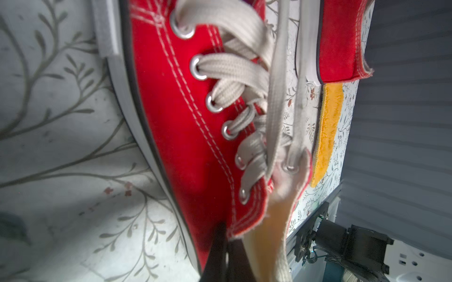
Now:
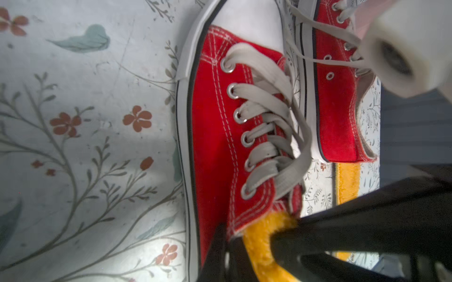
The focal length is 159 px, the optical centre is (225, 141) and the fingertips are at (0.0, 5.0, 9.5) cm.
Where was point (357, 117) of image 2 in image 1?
[363, 24]
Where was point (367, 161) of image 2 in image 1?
[363, 75]
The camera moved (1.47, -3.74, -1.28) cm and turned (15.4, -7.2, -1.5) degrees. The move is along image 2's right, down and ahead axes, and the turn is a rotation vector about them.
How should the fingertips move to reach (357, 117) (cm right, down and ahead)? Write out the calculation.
Same point in image 1: (363, 24)
Lens distortion: small, but non-square pixels can throw off triangulation
Depth by eye ~ 17.8 cm
Right of the camera ~ 14.8 cm
Down from the camera ~ -2.5 cm
Offset = (right, down, depth) - fingertips = (14.8, -2.5, 17.8) - (0.0, 5.0, 9.5) = (14.8, -7.5, 8.3) cm
If I closed now, would that point be between the fingertips? no
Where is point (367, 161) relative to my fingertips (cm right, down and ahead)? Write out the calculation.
Same point in image 1: (363, 75)
Lens distortion: small, but non-square pixels can throw off triangulation
Depth by eye ~ 17.6 cm
Right of the camera ~ 15.9 cm
Down from the camera ~ 2.1 cm
Offset = (right, down, depth) - fingertips = (15.9, 2.1, 17.6) - (0.0, 5.0, 9.5) = (15.9, -2.9, 8.1) cm
If I closed now, would that point be between the fingertips? no
